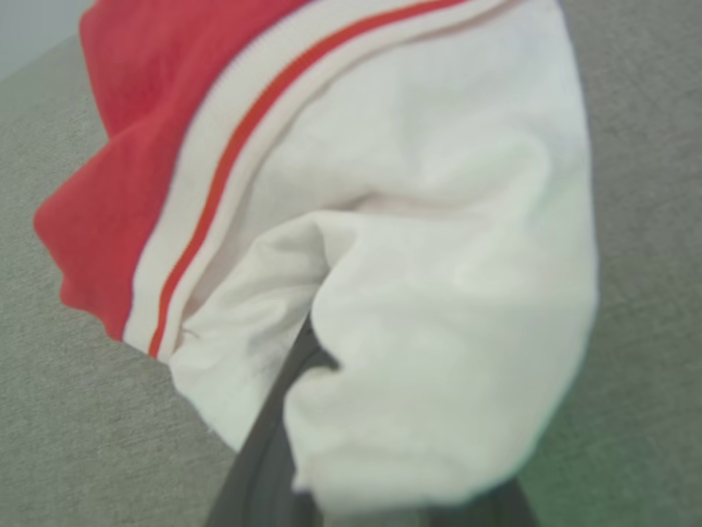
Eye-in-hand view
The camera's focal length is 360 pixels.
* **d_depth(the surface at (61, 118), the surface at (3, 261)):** 2.3 cm
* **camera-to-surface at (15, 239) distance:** 15.0 cm
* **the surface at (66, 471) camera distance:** 11.5 cm
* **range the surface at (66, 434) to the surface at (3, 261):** 8.1 cm
